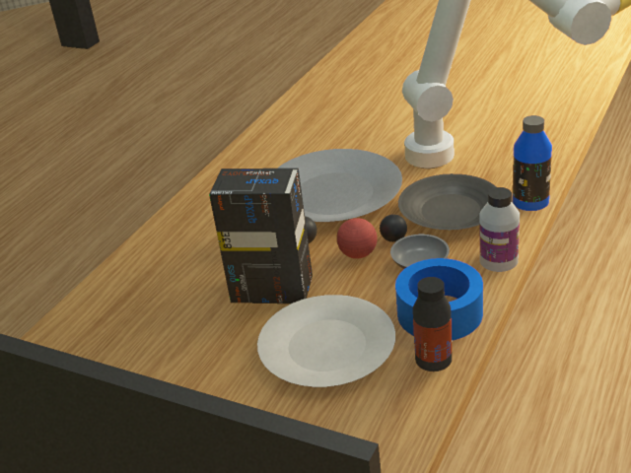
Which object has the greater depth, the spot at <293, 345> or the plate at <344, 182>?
the plate at <344, 182>
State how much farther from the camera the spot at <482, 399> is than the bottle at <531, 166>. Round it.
Around 0.6 m deeper.
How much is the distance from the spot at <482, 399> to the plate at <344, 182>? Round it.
I get 0.7 m.
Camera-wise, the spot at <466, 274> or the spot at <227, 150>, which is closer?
The spot at <466, 274>, by the look of it.
